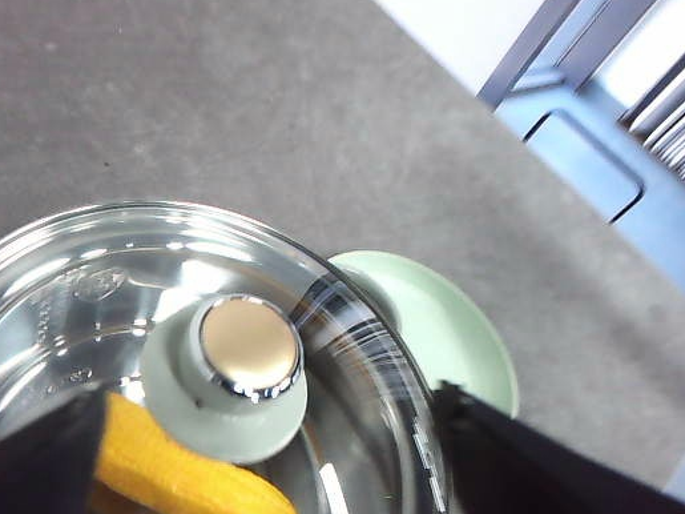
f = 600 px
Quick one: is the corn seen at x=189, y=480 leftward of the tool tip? Yes
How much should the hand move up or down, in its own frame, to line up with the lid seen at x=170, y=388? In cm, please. Shift 4.1 centimetres down.
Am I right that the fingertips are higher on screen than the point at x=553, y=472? Yes.
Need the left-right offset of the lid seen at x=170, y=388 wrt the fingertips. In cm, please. Should be 3.7 centimetres left.
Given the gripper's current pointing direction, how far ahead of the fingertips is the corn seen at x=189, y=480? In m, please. 0.117 metres from the fingertips.
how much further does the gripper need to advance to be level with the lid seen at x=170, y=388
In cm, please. Around 7.6 centimetres to go.
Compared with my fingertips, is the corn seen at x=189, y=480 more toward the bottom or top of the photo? The corn seen at x=189, y=480 is closer to the bottom edge than the fingertips.
